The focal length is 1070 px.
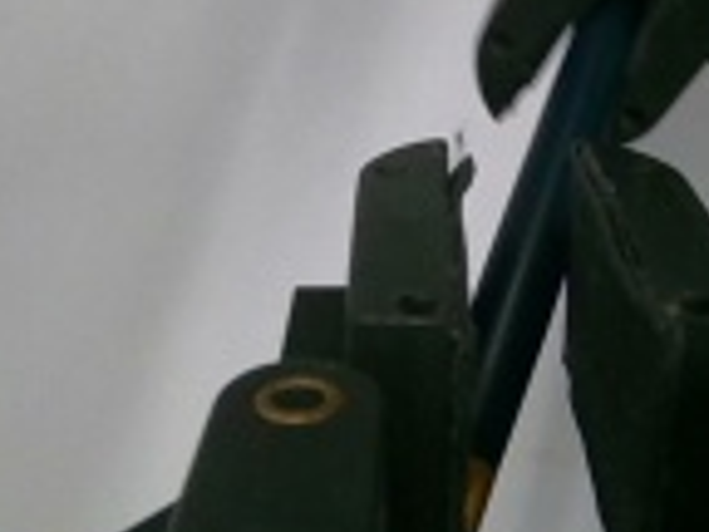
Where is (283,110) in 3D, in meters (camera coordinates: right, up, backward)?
(-0.014, 0.030, -0.208)

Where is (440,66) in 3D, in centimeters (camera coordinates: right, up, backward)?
(1.7, 4.0, -21.0)

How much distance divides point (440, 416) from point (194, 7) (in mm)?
155

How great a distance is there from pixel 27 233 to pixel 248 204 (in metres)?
0.041

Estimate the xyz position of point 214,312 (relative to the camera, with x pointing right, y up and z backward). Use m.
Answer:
(-0.026, -0.008, -0.199)

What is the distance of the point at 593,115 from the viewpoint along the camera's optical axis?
0.122 m

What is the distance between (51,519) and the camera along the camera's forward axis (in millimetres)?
192

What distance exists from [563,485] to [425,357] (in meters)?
0.128

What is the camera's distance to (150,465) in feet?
0.635

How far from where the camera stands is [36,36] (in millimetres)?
211

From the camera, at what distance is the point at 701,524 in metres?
0.074

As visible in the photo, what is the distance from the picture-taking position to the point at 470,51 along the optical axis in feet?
0.691

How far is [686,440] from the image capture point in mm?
72

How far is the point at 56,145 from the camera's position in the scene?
0.676ft

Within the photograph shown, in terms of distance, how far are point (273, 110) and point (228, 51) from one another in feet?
0.050

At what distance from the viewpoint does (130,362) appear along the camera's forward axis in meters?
0.198
